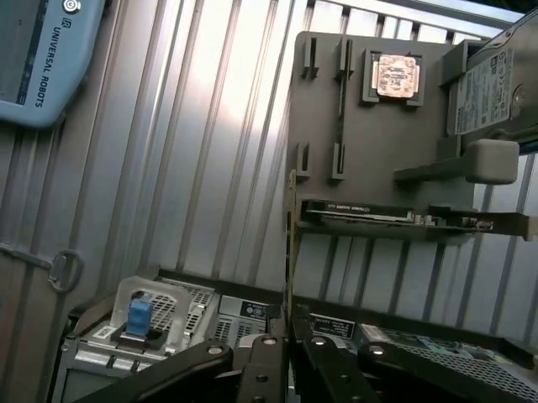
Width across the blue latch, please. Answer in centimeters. 1.4 cm
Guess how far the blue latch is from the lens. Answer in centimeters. 19.7 cm
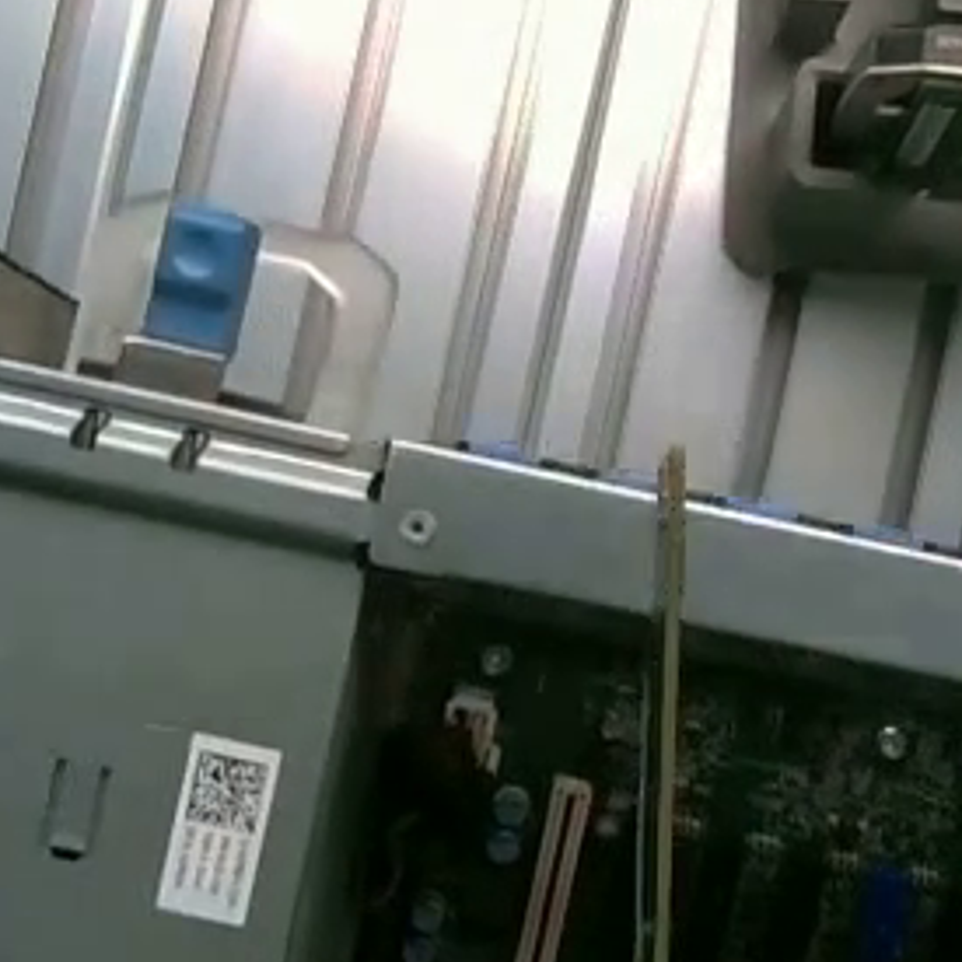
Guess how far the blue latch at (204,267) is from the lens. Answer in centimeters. 19.9 cm
